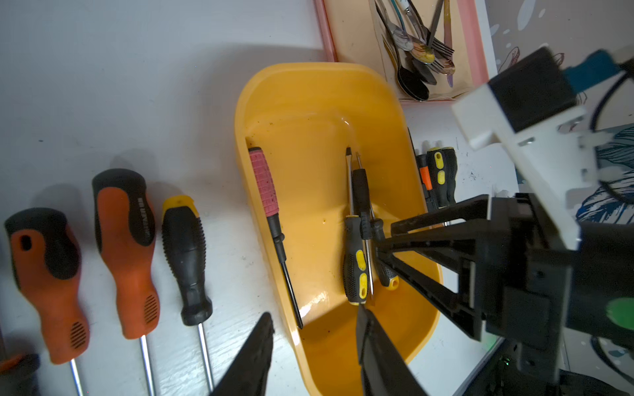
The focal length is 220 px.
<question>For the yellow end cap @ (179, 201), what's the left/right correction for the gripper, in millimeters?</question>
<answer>95 millimeters left, more or less.</answer>
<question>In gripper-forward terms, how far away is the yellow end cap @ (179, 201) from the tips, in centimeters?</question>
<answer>Close to 7.4 centimeters.</answer>
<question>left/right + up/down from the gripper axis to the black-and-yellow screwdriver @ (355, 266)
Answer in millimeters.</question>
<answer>It's 40 millimeters right and 72 millimeters down in the gripper's frame.</answer>
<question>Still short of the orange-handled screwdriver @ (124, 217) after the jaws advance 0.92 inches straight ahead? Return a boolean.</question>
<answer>true</answer>
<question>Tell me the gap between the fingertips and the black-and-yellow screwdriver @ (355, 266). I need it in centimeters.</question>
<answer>That's about 13.4 centimeters.</answer>
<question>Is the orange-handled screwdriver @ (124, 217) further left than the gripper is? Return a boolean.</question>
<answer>true</answer>
